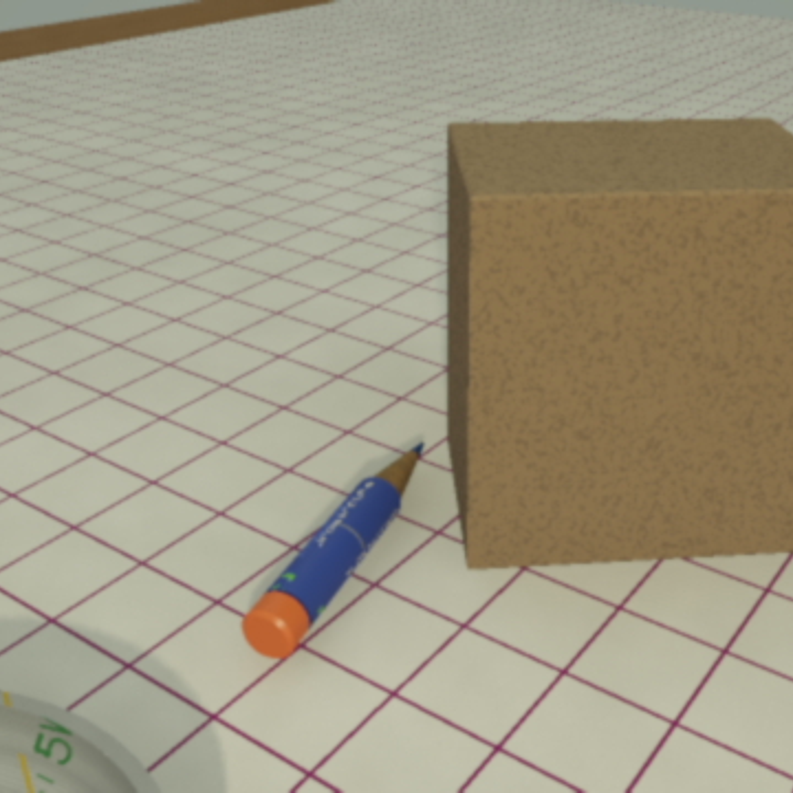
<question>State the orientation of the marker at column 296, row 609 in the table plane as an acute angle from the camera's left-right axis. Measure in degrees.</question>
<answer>about 66 degrees</answer>
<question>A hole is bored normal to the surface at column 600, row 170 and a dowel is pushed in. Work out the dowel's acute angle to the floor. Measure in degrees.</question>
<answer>about 90 degrees</answer>
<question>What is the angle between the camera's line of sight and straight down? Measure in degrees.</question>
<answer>about 62 degrees</answer>
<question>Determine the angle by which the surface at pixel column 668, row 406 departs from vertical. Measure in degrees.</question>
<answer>about 0 degrees</answer>
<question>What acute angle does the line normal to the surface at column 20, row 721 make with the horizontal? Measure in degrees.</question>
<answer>about 10 degrees</answer>
